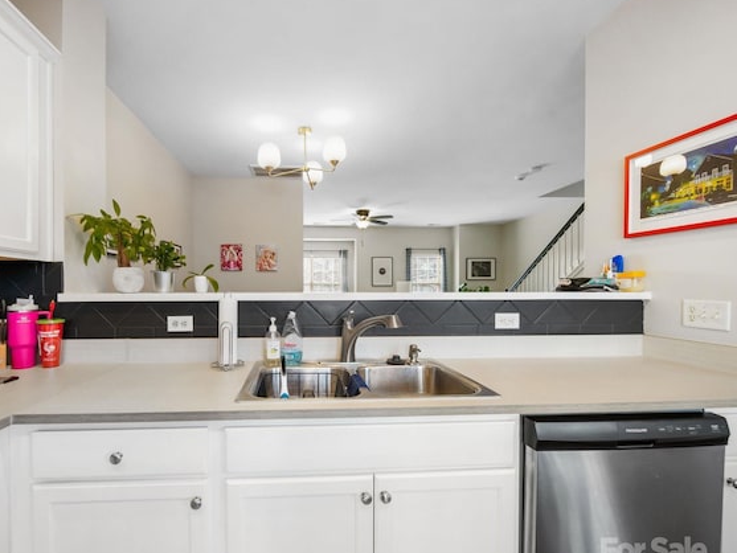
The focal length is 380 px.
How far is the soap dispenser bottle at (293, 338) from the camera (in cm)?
160.5
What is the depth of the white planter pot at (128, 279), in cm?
165.1
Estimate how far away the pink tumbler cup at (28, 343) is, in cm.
147.1
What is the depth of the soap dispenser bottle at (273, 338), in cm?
156.8
